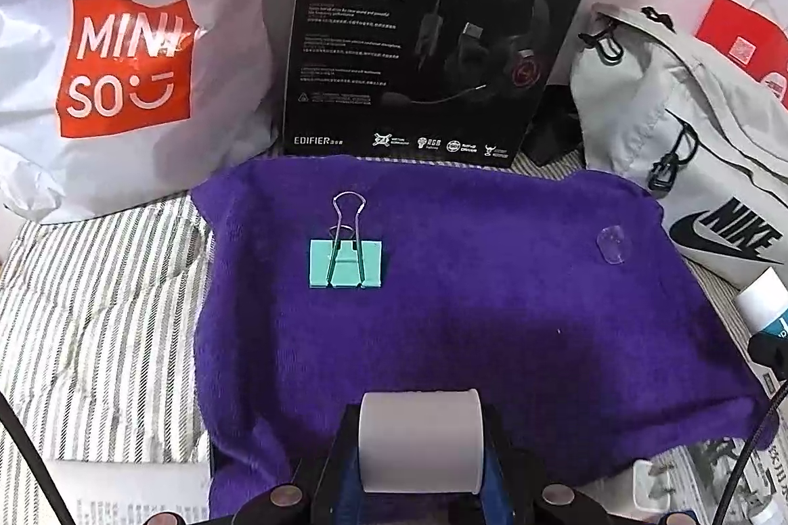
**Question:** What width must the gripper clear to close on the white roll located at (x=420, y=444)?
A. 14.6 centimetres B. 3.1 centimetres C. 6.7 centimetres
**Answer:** B

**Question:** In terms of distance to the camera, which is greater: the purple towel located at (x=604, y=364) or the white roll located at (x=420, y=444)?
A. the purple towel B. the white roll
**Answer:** A

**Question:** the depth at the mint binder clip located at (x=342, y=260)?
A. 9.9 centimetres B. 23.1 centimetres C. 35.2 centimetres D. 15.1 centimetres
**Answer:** B

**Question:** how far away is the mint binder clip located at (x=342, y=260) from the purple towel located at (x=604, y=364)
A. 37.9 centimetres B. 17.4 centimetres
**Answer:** B

